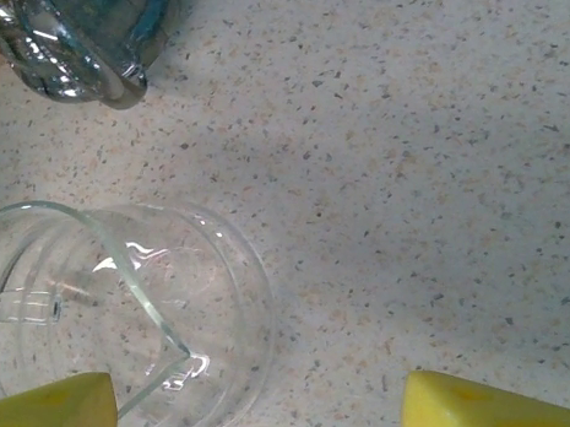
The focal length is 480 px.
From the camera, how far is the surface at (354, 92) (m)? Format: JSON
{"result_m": 0.217}

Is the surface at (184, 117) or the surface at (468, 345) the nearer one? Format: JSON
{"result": "surface at (468, 345)"}

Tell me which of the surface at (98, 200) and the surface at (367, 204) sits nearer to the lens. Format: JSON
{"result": "surface at (367, 204)"}

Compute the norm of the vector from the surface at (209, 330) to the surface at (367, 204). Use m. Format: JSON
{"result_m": 0.090}

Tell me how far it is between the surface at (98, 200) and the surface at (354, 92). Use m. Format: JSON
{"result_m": 0.140}

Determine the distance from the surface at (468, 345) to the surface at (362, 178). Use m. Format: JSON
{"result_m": 0.078}

